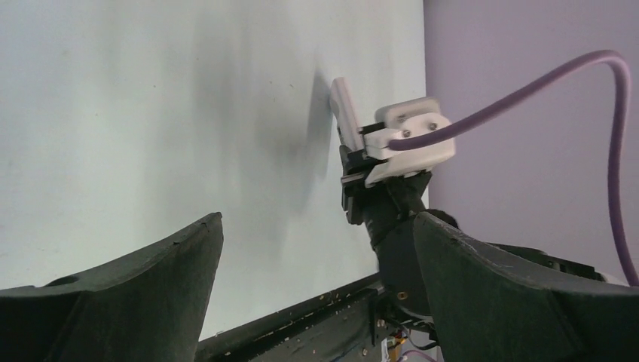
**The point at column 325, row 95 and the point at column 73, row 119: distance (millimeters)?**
293

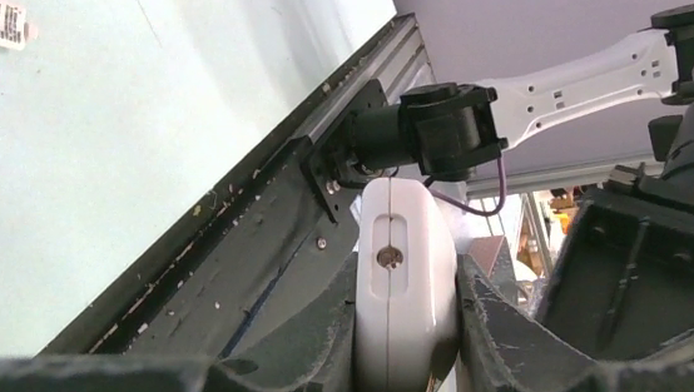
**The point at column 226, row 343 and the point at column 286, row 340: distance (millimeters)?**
305

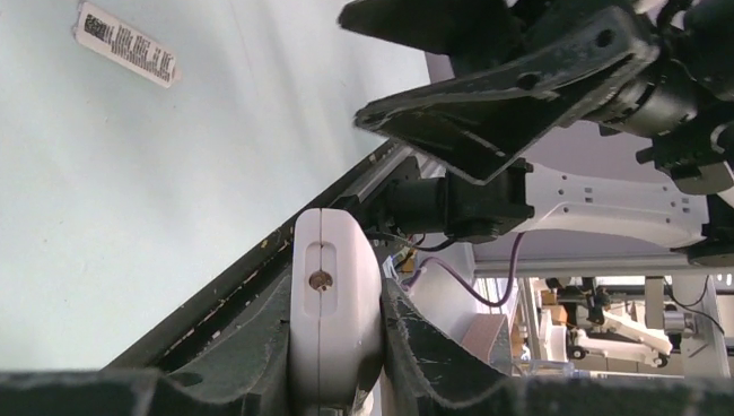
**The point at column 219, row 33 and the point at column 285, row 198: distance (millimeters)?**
133

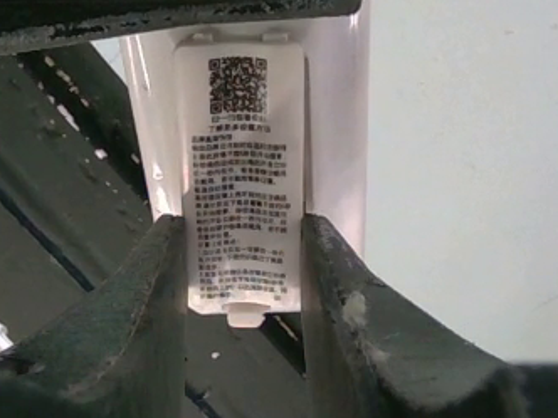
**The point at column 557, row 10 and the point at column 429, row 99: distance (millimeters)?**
69

